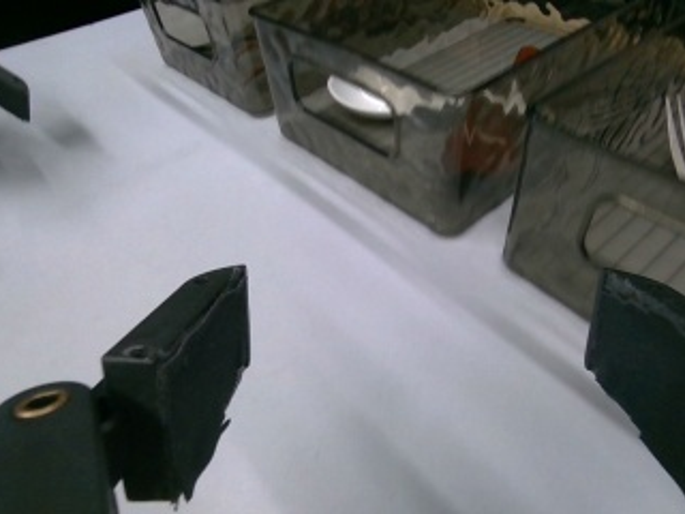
Operator: Which is nearest the camera out of the spot at (433, 382) and the spot at (660, 71)?
Robot: The spot at (433, 382)
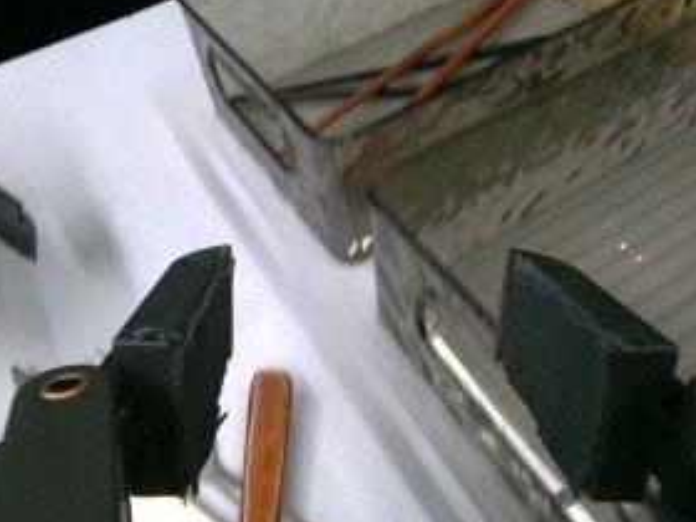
Operator: Which is nearest the camera out of the spot at (297, 195) and the wooden spoon seen at (264, 453)?
Robot: The wooden spoon seen at (264, 453)
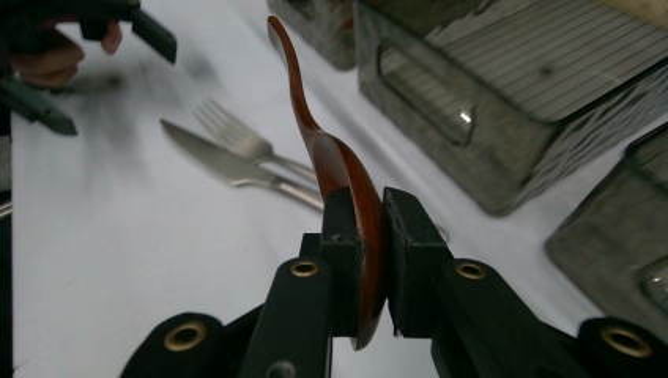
Operator: Which is nearest the camera out of the wooden spoon seen at (336, 158) and the spot at (402, 18)?
Robot: The wooden spoon seen at (336, 158)
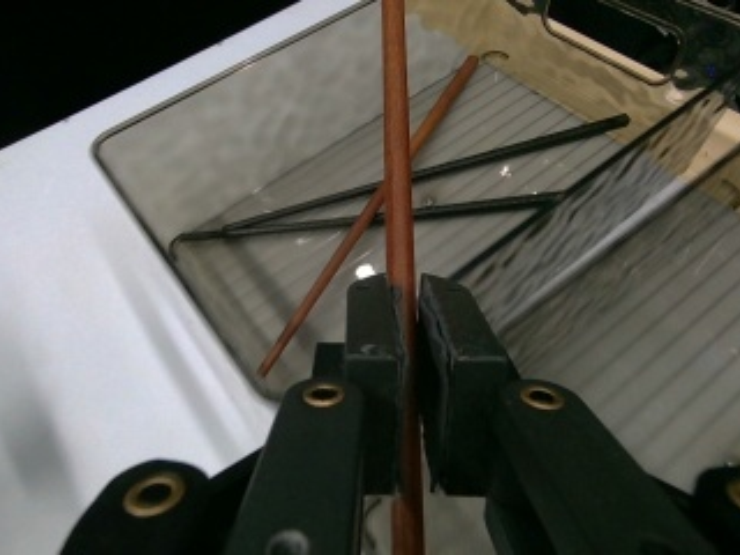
Operator: Which is nearest the camera out of the spot at (535, 408) and the spot at (505, 98)?
Robot: The spot at (535, 408)
